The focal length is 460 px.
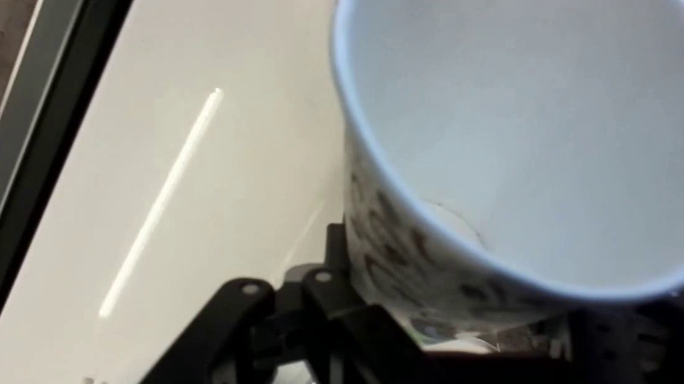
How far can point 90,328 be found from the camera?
0.927ft

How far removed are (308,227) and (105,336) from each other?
146 millimetres

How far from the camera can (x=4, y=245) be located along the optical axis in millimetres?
280

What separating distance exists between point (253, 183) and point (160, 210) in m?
0.055

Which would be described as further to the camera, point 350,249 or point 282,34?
point 282,34

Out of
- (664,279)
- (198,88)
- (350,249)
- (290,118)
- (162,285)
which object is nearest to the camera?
(664,279)

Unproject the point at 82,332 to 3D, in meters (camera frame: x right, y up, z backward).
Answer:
(-0.161, -0.088, -0.282)

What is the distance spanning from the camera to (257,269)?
0.981ft

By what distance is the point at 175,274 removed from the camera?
0.929 ft

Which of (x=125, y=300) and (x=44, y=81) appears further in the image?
(x=125, y=300)

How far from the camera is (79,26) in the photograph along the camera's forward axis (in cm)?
24.6

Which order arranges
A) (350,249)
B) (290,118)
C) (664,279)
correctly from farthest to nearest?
(290,118), (350,249), (664,279)

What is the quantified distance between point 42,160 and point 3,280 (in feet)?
0.289

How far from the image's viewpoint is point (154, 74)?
0.760 feet

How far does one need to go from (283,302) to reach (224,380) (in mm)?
33

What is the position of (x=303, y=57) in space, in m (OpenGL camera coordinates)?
(-0.021, 0.072, -0.249)

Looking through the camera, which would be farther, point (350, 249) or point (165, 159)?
point (165, 159)

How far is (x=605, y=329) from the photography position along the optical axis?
0.094 metres

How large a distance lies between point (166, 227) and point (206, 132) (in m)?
0.063

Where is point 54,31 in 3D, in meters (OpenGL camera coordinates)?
(-0.153, 0.086, -0.246)

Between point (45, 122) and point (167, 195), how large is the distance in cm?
7.9

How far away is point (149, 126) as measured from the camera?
242 mm

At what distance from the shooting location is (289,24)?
0.786 ft
